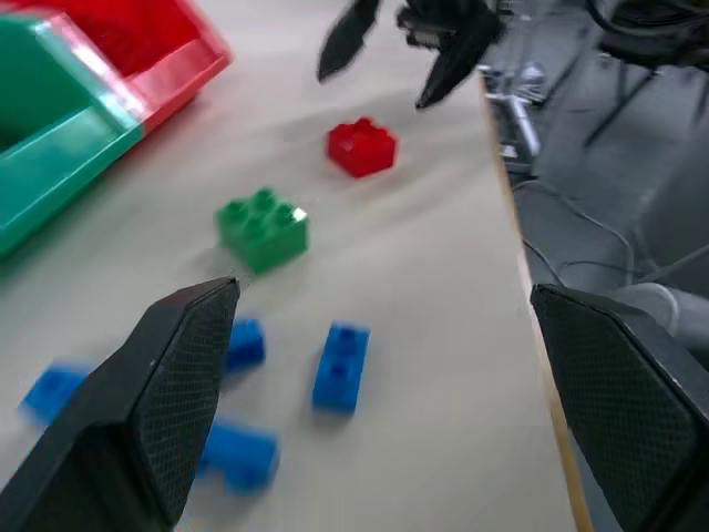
the point at x=452, y=38 camera range:
27.5 cm.
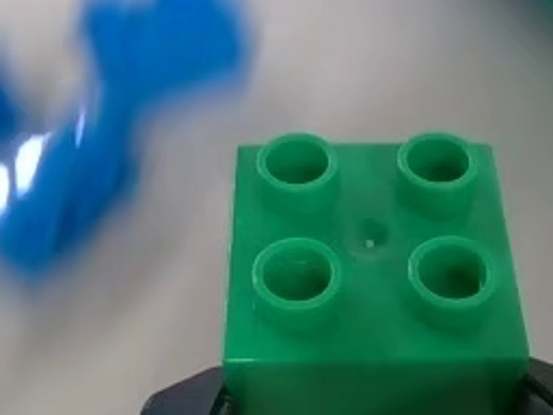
the point at x=389, y=325 camera range:
8.6 cm.
